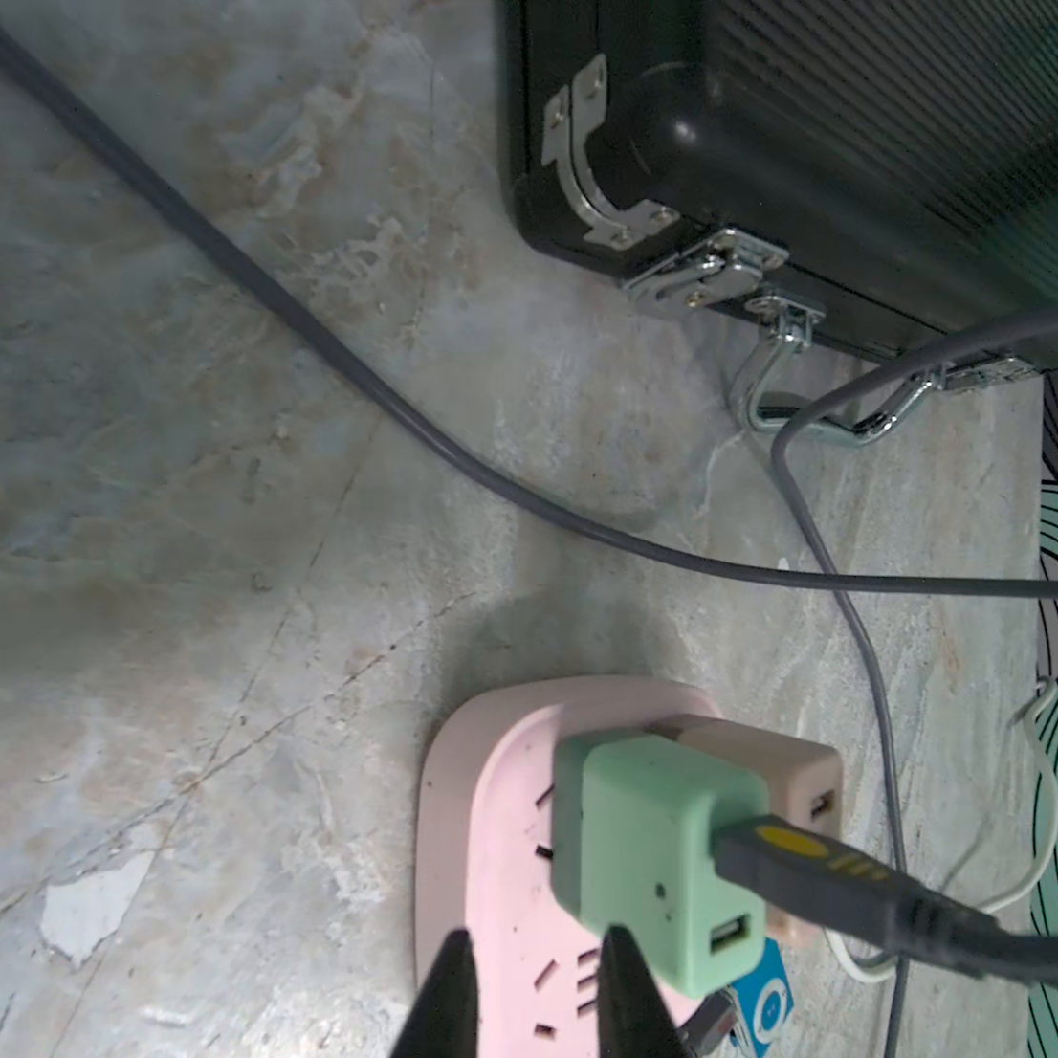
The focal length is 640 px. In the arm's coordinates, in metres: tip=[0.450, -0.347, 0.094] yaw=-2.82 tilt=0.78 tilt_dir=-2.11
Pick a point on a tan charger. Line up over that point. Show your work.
Tan charger: pixel (809, 775)
Going straight down, the gripper lands at: (343, 805)
Error right in the picture ≈ 0.078 m
Error up in the picture ≈ 0.011 m
Picture right, in the arm's axes = (cos(yaw), sin(yaw)) = (cos(-2.82), sin(-2.82)) = (-0.949, -0.316)
Picture up, in the arm's axes = (-sin(yaw), cos(yaw)) = (0.316, -0.949)
Move = error right · picture right + error up · picture up = 0.078 · (-0.949, -0.316) + 0.011 · (0.316, -0.949) = (-0.071, -0.035) m
Target = tip + move = (0.450, -0.347) + (-0.071, -0.035) = (0.379, -0.382) m
Distance to move = √((-0.071)² + (-0.035)²) = 0.079 m
Lined up before the move (within 0.02 m)? 0.079 ≥ 0.02, so no
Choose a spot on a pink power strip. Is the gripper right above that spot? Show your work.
Pink power strip: pixel (487, 873)
Going straight down, the gripper lands at: (343, 805)
Error right in the picture ≈ 0.023 m
Error up in the picture ≈ -0.012 m
Picture right, in the arm's axes = (cos(yaw), sin(yaw)) = (cos(-2.82), sin(-2.82)) = (-0.949, -0.316)
Picture up, in the arm's axes = (-sin(yaw), cos(yaw)) = (0.316, -0.949)
Move = error right · picture right + error up · picture up = 0.023 · (-0.949, -0.316) + (-0.012) · (0.316, -0.949) = (-0.026, 0.004) m
Target = tip + move = (0.450, -0.347) + (-0.026, 0.004) = (0.424, -0.343) m
Distance to move = √((-0.026)² + 0.004²) = 0.026 m
Lined up (within 0.02 m)? 0.026 ≥ 0.02, so no
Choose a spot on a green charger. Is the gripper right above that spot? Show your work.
Green charger: pixel (664, 865)
Going straight down, the gripper lands at: (343, 805)
Error right in the picture ≈ 0.040 m
Error up in the picture ≈ -0.002 m
Picture right, in the arm's axes = (cos(yaw), sin(yaw)) = (cos(-2.82), sin(-2.82)) = (-0.949, -0.316)
Picture up, in the arm's axes = (-sin(yaw), cos(yaw)) = (0.316, -0.949)
Move = error right · picture right + error up · picture up = 0.040 · (-0.949, -0.316) + (-0.002) · (0.316, -0.949) = (-0.039, -0.011) m
Target = tip + move = (0.450, -0.347) + (-0.039, -0.011) = (0.411, -0.358) m
Distance to move = √((-0.039)² + (-0.011)²) = 0.041 m
Lined up (within 0.02 m)? 0.041 ≥ 0.02, so no
